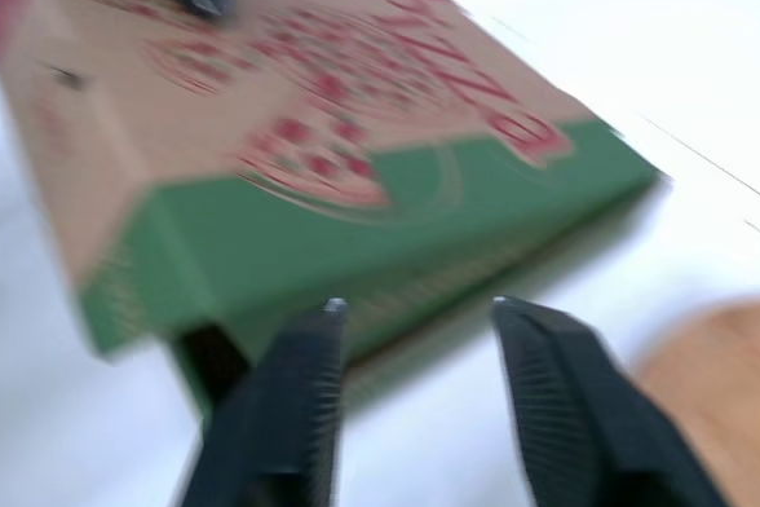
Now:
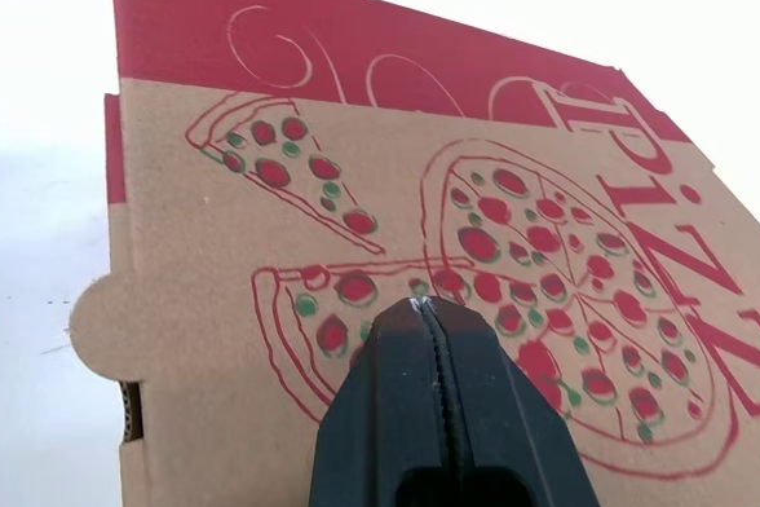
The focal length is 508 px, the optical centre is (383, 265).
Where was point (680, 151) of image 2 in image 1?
[437, 4]
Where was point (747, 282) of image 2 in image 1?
[481, 59]
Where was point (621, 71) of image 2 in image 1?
out of view
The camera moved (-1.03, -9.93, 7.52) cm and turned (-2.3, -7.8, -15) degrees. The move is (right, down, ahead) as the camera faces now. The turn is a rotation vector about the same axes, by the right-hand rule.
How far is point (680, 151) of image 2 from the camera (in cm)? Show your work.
Match in image 1: (437, 4)
Lens distortion: small
Without the rotation = (437, 4) rotated by (2.3, 7.8, 15) degrees = (583, 2)
Shift in y = 2 - 151 = -149 px
Pixels from centre = 2 - 265 = -263 px
Depth = (focal length · move down - pixels from centre · move ahead) / shift = (508 · (-9.93) - (-263) · 7.52) / (-149) = (-5044.44 - (-1977.76)) / (-149) = -3066.68 / (-149) = 20.6 cm
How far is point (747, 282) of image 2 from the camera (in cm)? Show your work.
Match in image 1: (481, 59)
Lens distortion: small
Without the rotation = (481, 59) rotated by (2.3, 7.8, 15) degrees = (614, 69)
Shift in y = 69 - 282 = -213 px
Pixels from centre = 69 - 265 = -196 px
Depth = (focal length · move down - pixels from centre · move ahead) / shift = (508 · (-9.93) - (-196) · 7.52) / (-213) = (-5044.44 - (-1473.92)) / (-213) = -3570.52 / (-213) = 16.8 cm
